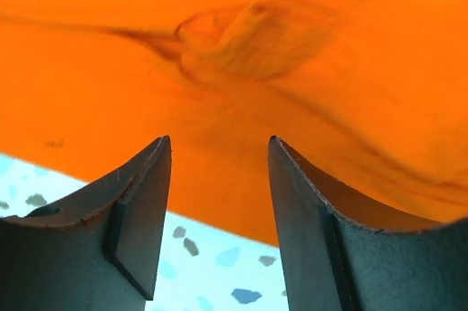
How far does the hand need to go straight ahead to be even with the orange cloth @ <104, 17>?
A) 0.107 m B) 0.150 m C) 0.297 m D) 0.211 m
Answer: A) 0.107 m
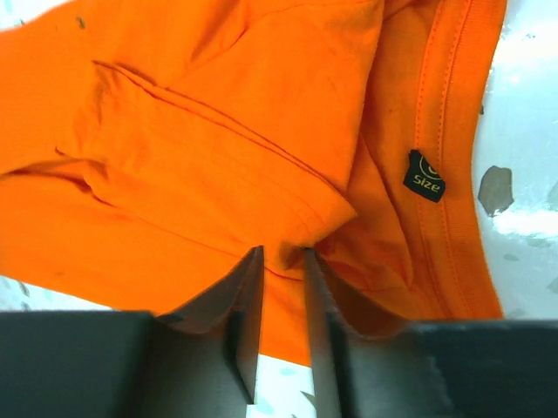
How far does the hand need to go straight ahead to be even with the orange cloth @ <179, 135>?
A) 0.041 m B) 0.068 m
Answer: B) 0.068 m
